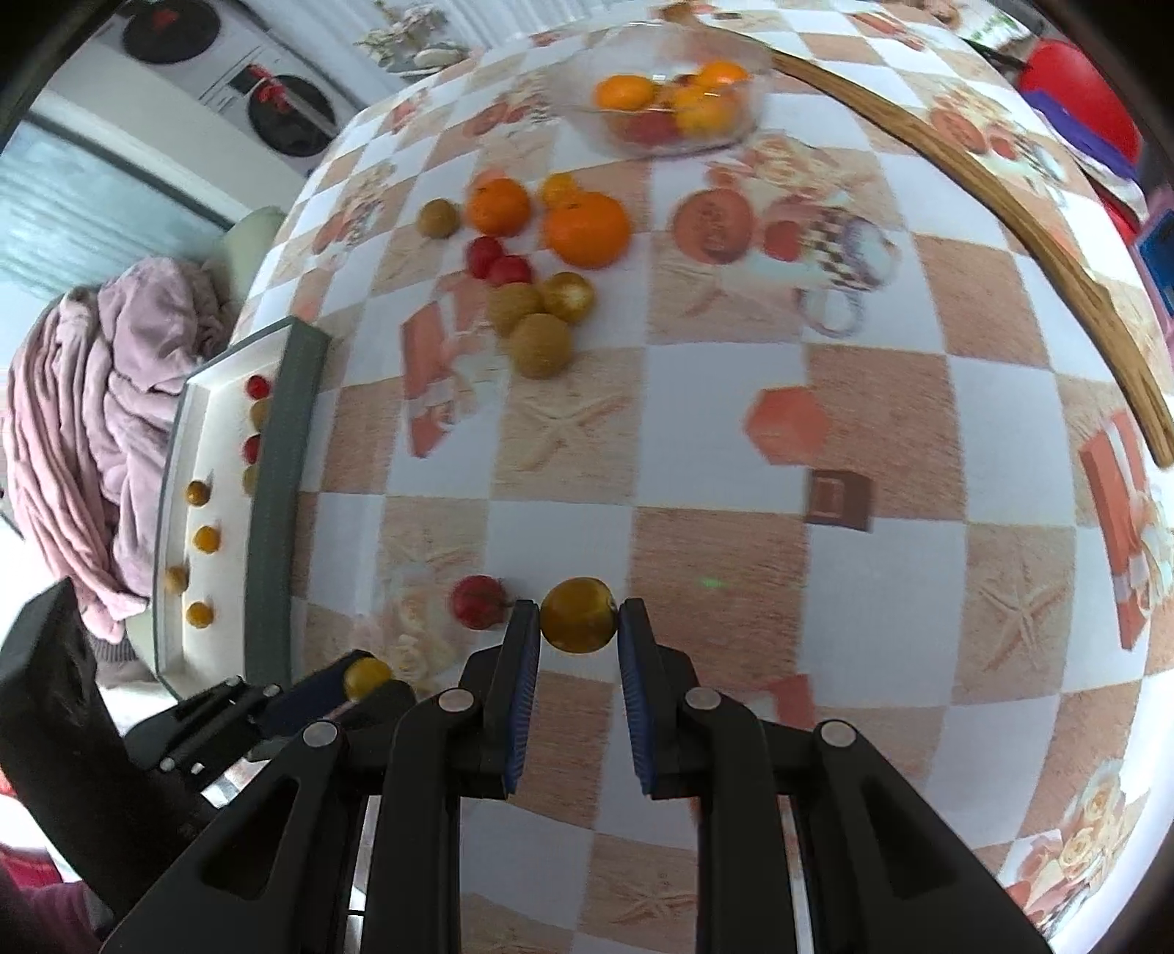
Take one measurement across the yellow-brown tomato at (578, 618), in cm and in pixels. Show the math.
Actual span ≈ 2.2 cm
Endpoints: (578, 577), (578, 654)
Span in pixels = 654 − 577 = 77 px
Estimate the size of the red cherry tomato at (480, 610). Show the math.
Actual span ≈ 2.2 cm
Endpoints: (472, 576), (486, 629)
Span in pixels = √((486 − 472)² + (629 − 576)²) = 55 px
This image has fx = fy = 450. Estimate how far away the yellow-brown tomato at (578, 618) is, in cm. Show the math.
Distance = focal length × actual span ÷ span in pixels = 450 × 2.2 ÷ 77 = 12.9 cm
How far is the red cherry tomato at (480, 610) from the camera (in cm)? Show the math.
Distance = focal length × actual span ÷ span in pixels = 450 × 2.2 ÷ 55 = 18.0 cm
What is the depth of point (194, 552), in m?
0.295
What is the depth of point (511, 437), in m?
0.192
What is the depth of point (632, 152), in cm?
19.1
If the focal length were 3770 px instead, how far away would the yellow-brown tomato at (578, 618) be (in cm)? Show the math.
Distance = focal length × actual span ÷ span in pixels = 3770 × 2.2 ÷ 77 = 107.7 cm
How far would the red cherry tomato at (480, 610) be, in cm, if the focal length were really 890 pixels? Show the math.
Distance = focal length × actual span ÷ span in pixels = 890 × 2.2 ÷ 55 = 35.6 cm
